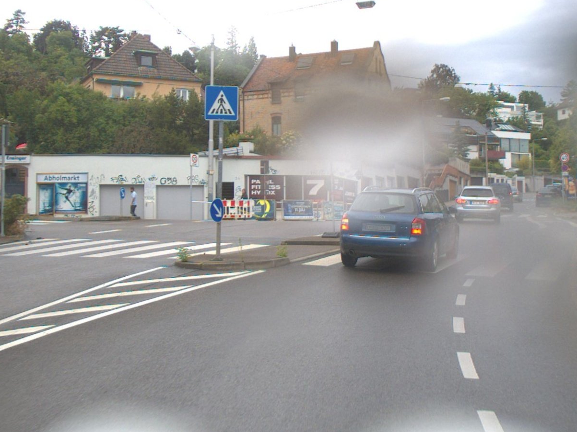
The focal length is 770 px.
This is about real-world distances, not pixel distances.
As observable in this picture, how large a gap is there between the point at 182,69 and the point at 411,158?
20.0 metres

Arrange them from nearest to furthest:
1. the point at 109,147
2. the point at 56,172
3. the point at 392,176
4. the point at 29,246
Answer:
the point at 29,246, the point at 56,172, the point at 109,147, the point at 392,176

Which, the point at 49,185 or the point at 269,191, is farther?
the point at 49,185

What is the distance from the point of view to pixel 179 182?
42.0 metres

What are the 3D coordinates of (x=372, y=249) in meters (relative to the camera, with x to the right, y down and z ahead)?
(1.42, 0.54, 13.21)

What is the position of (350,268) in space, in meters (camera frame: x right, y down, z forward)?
(1.11, 0.90, 13.95)

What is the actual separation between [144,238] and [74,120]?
93.1 feet

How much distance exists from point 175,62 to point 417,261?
172 feet

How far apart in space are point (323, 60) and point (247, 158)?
109ft

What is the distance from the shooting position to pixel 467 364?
269 inches

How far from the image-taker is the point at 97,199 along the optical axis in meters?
41.8

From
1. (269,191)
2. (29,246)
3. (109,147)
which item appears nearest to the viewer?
(29,246)

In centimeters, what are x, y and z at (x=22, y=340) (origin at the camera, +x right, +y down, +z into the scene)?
(-254, 113, 741)

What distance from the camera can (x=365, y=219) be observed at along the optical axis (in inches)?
522

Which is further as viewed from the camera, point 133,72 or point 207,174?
point 133,72

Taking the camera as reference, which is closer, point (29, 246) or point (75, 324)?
point (75, 324)

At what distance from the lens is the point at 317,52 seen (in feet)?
248

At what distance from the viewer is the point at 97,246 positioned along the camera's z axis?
18.1 meters

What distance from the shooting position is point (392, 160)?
5927 centimetres

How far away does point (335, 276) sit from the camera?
505 inches

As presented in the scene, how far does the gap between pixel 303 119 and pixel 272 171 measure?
27.4 meters

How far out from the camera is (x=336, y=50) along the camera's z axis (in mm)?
74000

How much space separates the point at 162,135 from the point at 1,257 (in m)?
30.1
